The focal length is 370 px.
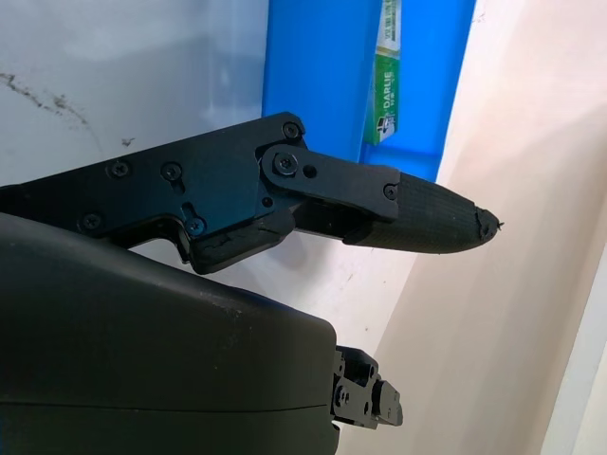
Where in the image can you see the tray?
(322, 65)

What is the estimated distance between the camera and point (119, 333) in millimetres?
54

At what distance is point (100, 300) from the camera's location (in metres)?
0.052

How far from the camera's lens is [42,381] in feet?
0.155

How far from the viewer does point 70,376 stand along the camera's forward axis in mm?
50

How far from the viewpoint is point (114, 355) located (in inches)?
2.10

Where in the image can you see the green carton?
(387, 75)
